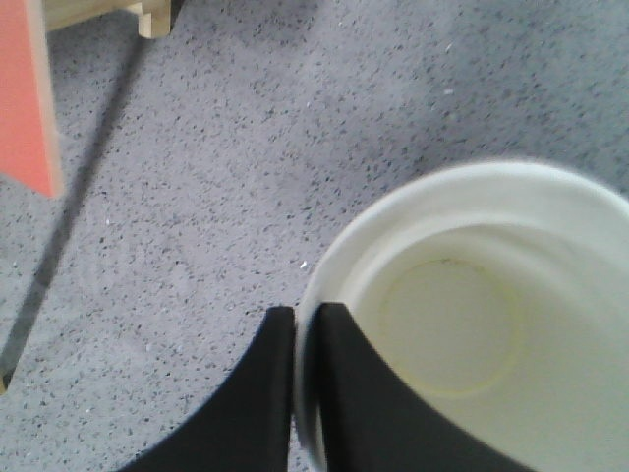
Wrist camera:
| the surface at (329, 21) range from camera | 0.286 meters |
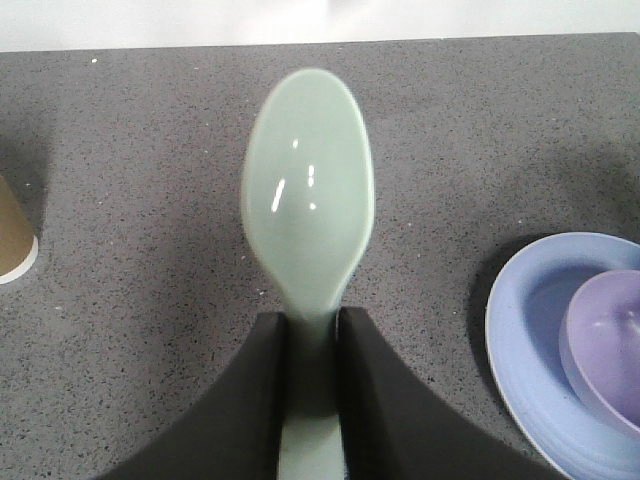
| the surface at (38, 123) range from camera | 0.502 meters |
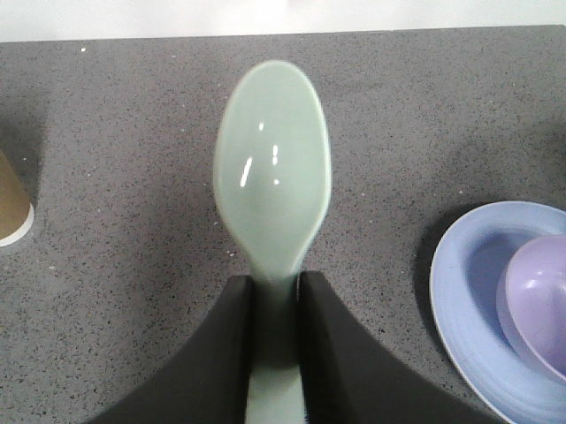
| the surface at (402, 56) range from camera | 0.593 meters |
